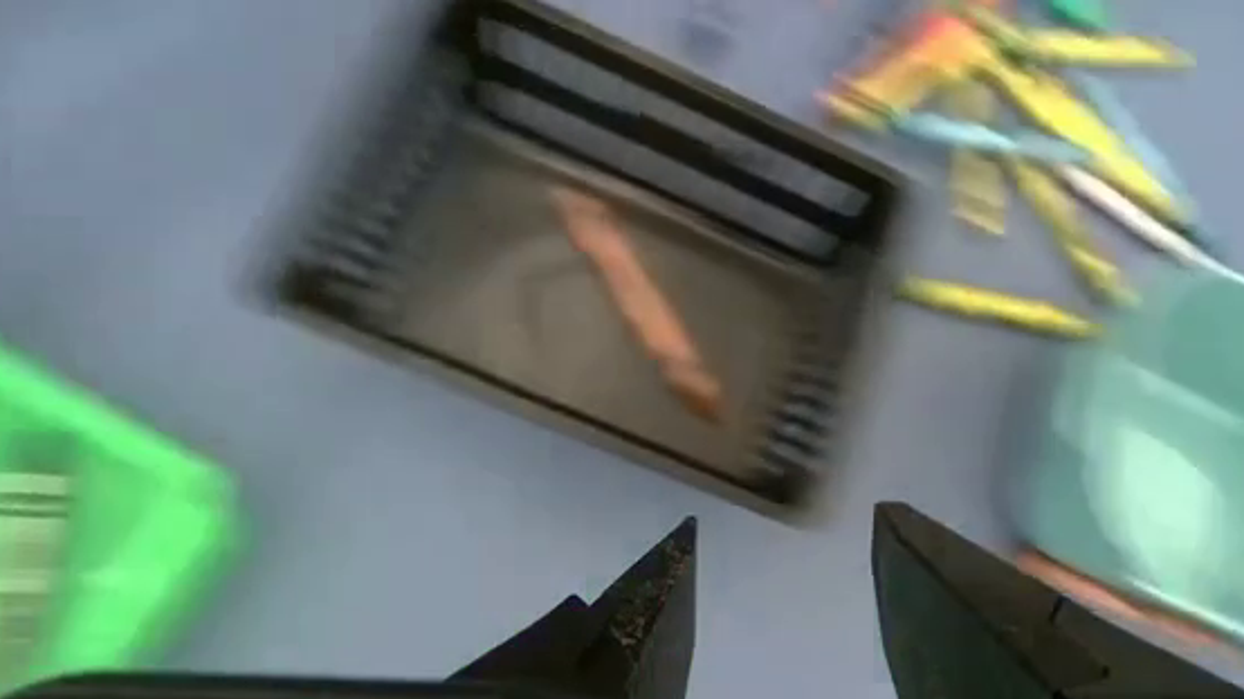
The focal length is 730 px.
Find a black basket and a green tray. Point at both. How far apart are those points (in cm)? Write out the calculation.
Black basket: pixel (436, 266), depth ≈ 23.8 cm
Green tray: pixel (138, 581), depth ≈ 15.6 cm
Gap in the image plane ≈ 9.2 cm
Depth gap = 23.8 − 15.6 = 8.2 cm
Distance = √(gap in the image plane² + depth gap²) = √(9.2² + 8.2²) = 12.3 cm
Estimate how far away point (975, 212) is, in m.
0.284
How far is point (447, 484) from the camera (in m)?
0.229
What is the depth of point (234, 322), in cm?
22.5
